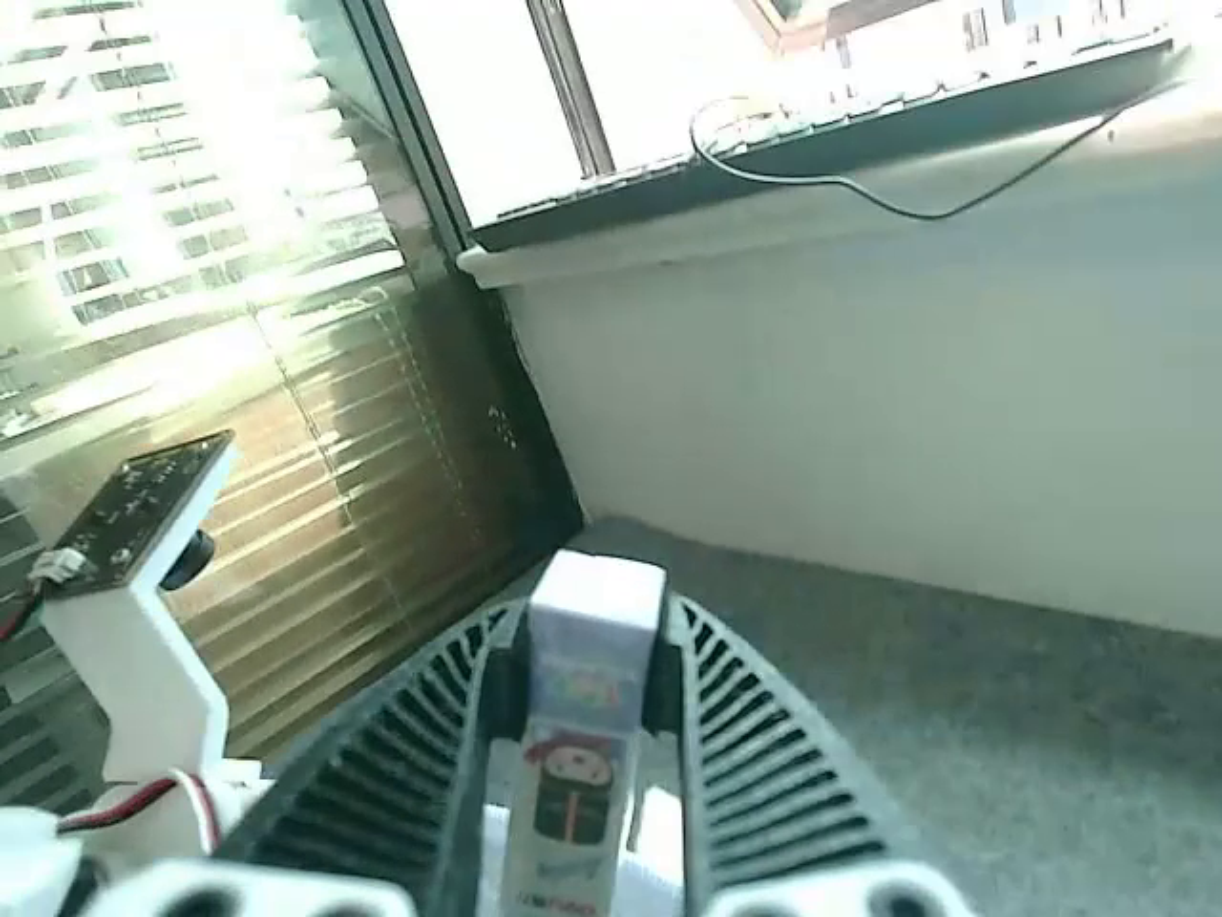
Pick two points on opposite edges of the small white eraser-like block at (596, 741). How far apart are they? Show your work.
True size ~ 1.6 cm
Opposite edges: (524, 732), (637, 747)
Size in the image = sqrt((637 - 524)**2 + (747 - 732)**2) = 114 px
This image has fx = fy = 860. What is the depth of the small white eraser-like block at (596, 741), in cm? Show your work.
Depth = focal length * true size / size in the image = 860 * 1.6 / 114 = 12.1 cm
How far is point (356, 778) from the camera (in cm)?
8.8
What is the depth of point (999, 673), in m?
0.480
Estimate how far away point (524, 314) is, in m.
0.747
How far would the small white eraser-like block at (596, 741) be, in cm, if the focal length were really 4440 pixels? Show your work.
Depth = focal length * true size / size in the image = 4440 * 1.6 / 114 = 62.3 cm
